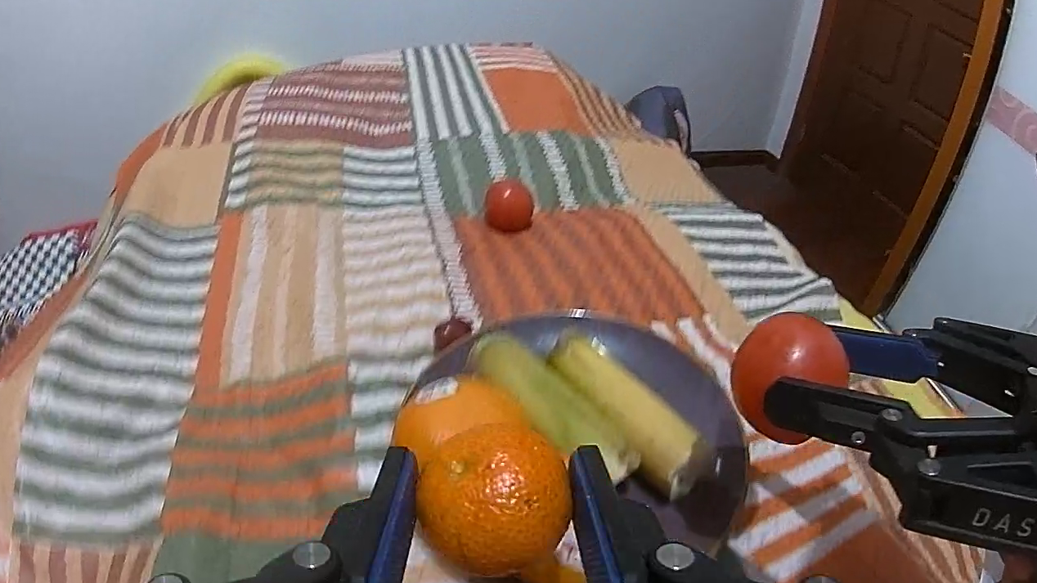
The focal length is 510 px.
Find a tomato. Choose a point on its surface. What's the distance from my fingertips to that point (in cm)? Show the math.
Where the fingertips would meet: pixel (495, 464), depth ≈ 13.1 cm
Tomato: pixel (510, 205), depth ≈ 43.6 cm
Forward = object depth − fingertip depth = 43.6 − 13.1 = 30.5 cm
Right of the fingertips ≈ 1.3 cm
Down from the fingertips ≈ -14.7 cm
Straight-line distance = √(forward² + right² + down²) = √(30.5² + 1.3² + (-14.7)²) = 33.9 cm
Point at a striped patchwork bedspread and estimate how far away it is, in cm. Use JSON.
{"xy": [206, 390], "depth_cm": 29.6}
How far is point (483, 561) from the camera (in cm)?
9.8
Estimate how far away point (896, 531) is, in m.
0.228
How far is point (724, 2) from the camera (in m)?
1.410
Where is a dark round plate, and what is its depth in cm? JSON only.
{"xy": [697, 519], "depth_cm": 23.0}
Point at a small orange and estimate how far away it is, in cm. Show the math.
Location: (492, 490)
Edges: (424, 534), (564, 464)
Span in the image = √((564 − 424)² + (534 − 464)²) = 157 px
Physical span ≈ 3.4 cm
Depth = focal length × physical span / span in the image = 510 × 3.4 / 157 = 11.0 cm
